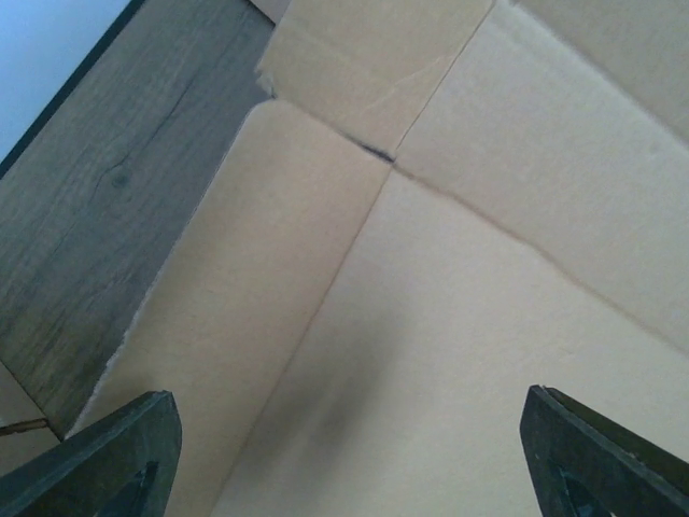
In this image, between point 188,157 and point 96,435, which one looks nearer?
point 96,435

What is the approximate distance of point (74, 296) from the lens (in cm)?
30.2

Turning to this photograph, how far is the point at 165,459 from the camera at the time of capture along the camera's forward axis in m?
0.088

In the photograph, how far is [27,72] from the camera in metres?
0.337

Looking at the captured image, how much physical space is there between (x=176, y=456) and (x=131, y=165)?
28.0 centimetres

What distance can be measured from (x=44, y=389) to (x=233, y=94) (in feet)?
0.817

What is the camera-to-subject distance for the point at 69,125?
0.334m

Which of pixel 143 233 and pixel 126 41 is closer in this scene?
pixel 143 233

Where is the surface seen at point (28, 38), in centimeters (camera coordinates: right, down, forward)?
(-25.0, -17.5, 32.6)

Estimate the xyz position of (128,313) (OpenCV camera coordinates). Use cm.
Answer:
(-15.3, 3.6, 29.1)

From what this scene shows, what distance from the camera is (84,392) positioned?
286 millimetres

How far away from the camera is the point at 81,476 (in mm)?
62

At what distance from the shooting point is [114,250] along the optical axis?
304 millimetres

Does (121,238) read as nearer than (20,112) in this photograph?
Yes

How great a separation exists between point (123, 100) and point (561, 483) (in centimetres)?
37.2

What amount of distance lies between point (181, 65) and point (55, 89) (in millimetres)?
129

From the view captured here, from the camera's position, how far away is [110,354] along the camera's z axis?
0.288 metres

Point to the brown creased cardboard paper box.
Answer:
[463,324]
